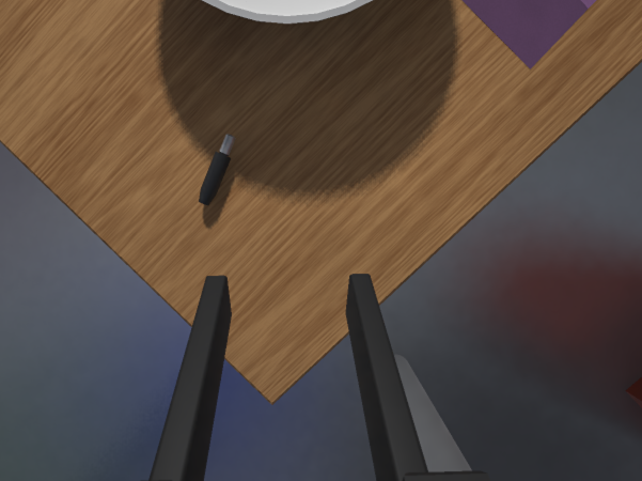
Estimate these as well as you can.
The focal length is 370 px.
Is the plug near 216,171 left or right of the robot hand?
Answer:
left
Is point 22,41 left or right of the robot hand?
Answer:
left
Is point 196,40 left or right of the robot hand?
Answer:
left
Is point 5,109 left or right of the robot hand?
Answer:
left
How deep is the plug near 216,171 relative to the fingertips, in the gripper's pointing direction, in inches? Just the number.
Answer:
3
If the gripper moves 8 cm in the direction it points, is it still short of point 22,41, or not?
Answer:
yes
